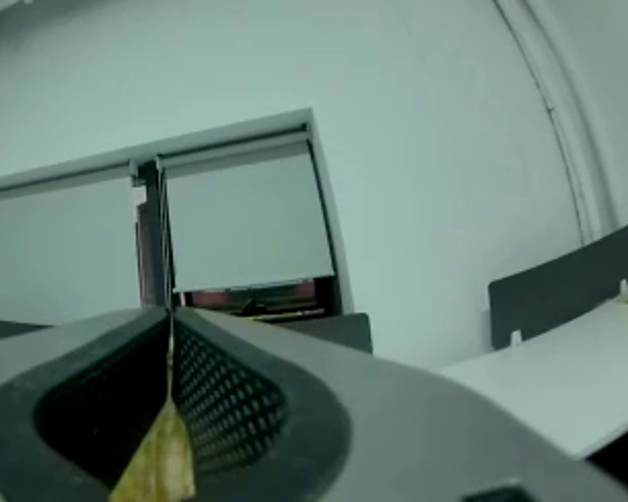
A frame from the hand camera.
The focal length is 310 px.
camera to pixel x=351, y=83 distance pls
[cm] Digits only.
117.0

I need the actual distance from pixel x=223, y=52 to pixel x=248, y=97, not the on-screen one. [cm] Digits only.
26.1

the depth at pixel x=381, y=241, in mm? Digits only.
1181

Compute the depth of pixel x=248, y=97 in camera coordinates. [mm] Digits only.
1130

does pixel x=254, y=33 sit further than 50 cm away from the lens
yes

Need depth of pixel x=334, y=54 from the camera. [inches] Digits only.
45.8

